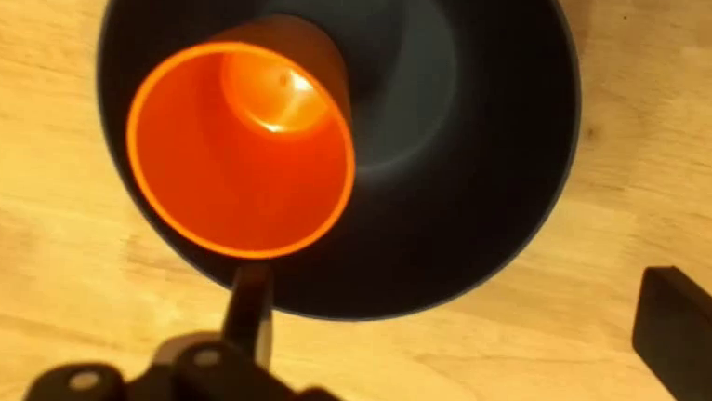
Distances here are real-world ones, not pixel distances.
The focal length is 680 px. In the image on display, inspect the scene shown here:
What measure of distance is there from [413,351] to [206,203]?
165 mm

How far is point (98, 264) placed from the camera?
0.369 meters

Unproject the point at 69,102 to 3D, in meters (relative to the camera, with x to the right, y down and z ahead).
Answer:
(-0.138, -0.047, 0.324)

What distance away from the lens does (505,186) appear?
267 mm

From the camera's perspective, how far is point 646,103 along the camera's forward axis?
11.55 inches

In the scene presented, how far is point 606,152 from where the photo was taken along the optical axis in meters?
0.305

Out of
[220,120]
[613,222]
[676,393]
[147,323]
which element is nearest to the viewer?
[676,393]

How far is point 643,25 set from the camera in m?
0.278

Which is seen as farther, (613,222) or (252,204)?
(613,222)

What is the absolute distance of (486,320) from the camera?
0.356 meters

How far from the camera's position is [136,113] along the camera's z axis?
218 mm

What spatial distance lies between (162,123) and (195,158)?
0.091ft

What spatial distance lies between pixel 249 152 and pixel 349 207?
52mm

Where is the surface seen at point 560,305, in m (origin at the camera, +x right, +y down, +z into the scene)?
(0.102, 0.053, 0.346)

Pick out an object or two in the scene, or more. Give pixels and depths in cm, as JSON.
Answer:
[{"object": "cup", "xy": [241, 181], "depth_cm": 28.0}, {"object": "bowl", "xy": [477, 167], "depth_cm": 28.5}]

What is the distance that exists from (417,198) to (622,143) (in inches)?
3.61

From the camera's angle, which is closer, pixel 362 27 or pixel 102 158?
pixel 362 27

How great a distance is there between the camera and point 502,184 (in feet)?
0.881
